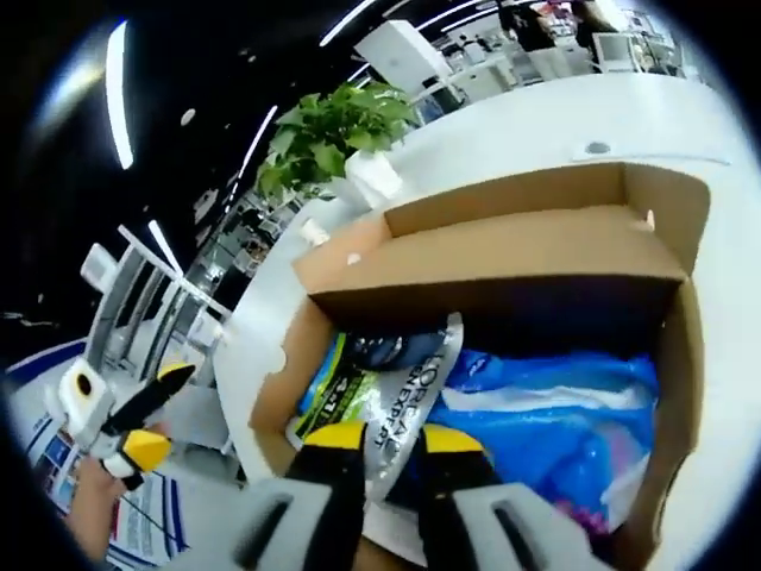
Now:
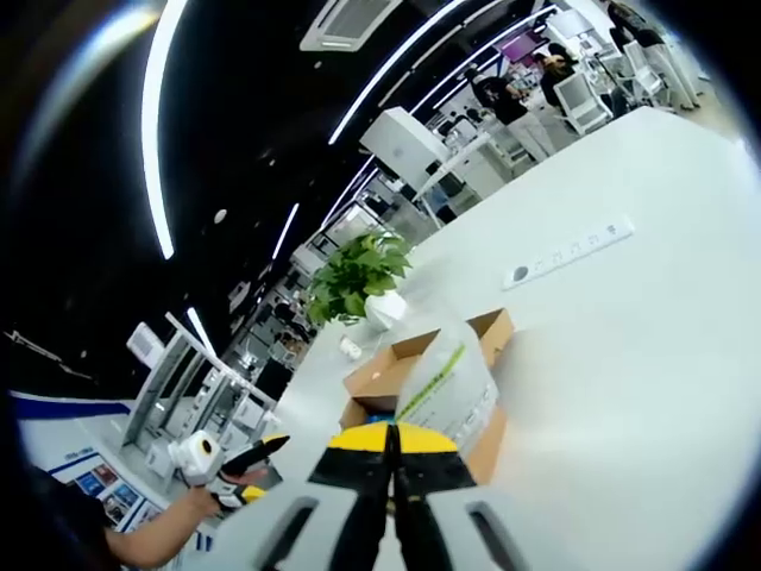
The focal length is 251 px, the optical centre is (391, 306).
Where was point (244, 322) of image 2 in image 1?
[210, 233]
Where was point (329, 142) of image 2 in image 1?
[321, 43]
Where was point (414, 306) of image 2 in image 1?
[413, 182]
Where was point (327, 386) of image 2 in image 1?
[283, 288]
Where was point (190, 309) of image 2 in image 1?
[152, 223]
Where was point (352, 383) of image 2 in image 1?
[309, 271]
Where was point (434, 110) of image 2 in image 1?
[441, 32]
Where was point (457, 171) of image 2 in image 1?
[458, 87]
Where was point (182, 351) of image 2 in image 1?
[137, 268]
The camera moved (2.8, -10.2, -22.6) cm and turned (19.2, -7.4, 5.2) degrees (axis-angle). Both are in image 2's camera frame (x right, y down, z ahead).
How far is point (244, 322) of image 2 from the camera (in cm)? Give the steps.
Same point in image 1: (210, 233)
Lens distortion: too large to triangulate
Depth by eye ≈ 601.8 cm
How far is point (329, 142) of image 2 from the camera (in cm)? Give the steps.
Same point in image 1: (321, 43)
Lens distortion: too large to triangulate
Depth by eye ≈ 374.9 cm
